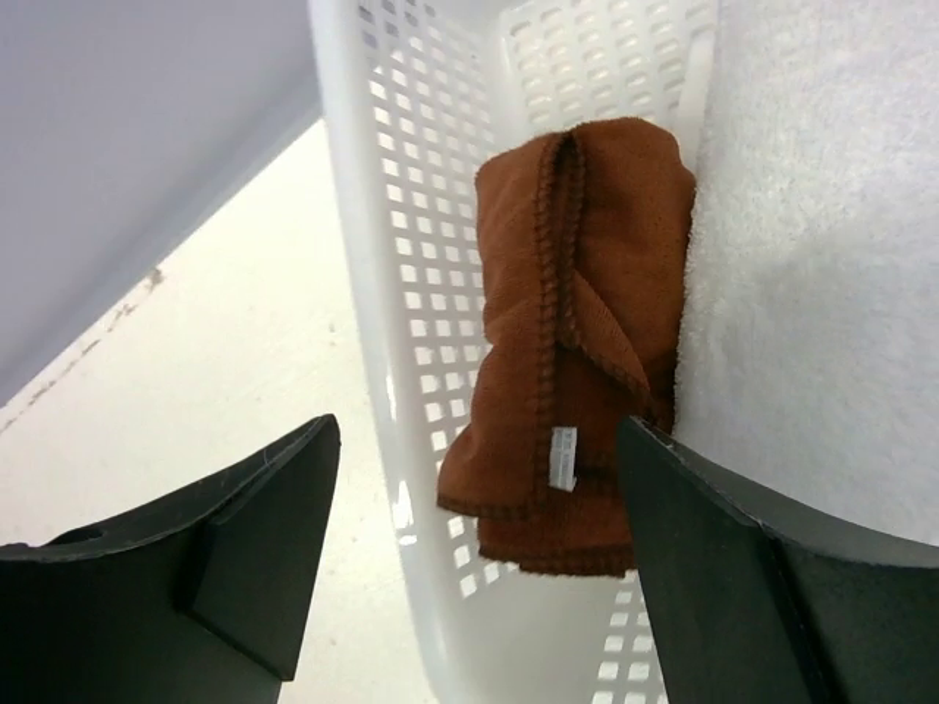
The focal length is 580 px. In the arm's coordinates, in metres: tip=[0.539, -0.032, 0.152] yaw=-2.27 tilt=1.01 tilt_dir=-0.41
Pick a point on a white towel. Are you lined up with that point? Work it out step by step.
White towel: at (810, 348)
Going straight down, the gripper lands at: (517, 426)
Error right in the picture ≈ 0.080 m
Error up in the picture ≈ 0.021 m
Picture right, in the arm's axes = (cos(yaw), sin(yaw)) = (cos(-2.27), sin(-2.27)) = (-0.644, -0.765)
Picture up, in the arm's axes = (-sin(yaw), cos(yaw)) = (0.765, -0.644)
Move = error right × picture right + error up × picture up = 0.080 × (-0.644, -0.765) + 0.021 × (0.765, -0.644) = (-0.035, -0.075) m
Goal = tip + move = (0.539, -0.032) + (-0.035, -0.075) = (0.504, -0.107) m
Distance to move = √((-0.035)² + (-0.075)²) = 0.083 m
Lined up (within 0.02 m)? 0.083 ≥ 0.02, so no
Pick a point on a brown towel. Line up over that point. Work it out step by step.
Brown towel: at (584, 209)
Going straight down, the gripper lands at: (517, 426)
Error right in the picture ≈ 0.017 m
Error up in the picture ≈ 0.072 m
Picture right, in the arm's axes = (cos(yaw), sin(yaw)) = (cos(-2.27), sin(-2.27)) = (-0.644, -0.765)
Picture up, in the arm's axes = (-sin(yaw), cos(yaw)) = (0.765, -0.644)
Move = error right × picture right + error up × picture up = 0.017 × (-0.644, -0.765) + 0.072 × (0.765, -0.644) = (0.044, -0.059) m
Goal = tip + move = (0.539, -0.032) + (0.044, -0.059) = (0.583, -0.091) m
Distance to move = √(0.044² + (-0.059)²) = 0.074 m
Lined up already (within 0.02 m)? 0.074 ≥ 0.02, so no
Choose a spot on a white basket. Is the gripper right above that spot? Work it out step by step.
White basket: at (435, 84)
Going straight down, the gripper lands at: (517, 426)
Error right in the picture ≈ -0.048 m
Error up in the picture ≈ 0.138 m
Picture right, in the arm's axes = (cos(yaw), sin(yaw)) = (cos(-2.27), sin(-2.27)) = (-0.644, -0.765)
Picture up, in the arm's axes = (-sin(yaw), cos(yaw)) = (0.765, -0.644)
Move = error right × picture right + error up × picture up = -0.048 × (-0.644, -0.765) + 0.138 × (0.765, -0.644) = (0.136, -0.052) m
Goal = tip + move = (0.539, -0.032) + (0.136, -0.052) = (0.675, -0.084) m
Distance to move = √(0.136² + (-0.052)²) = 0.146 m
Lined up (within 0.02 m)? 0.146 ≥ 0.02, so no
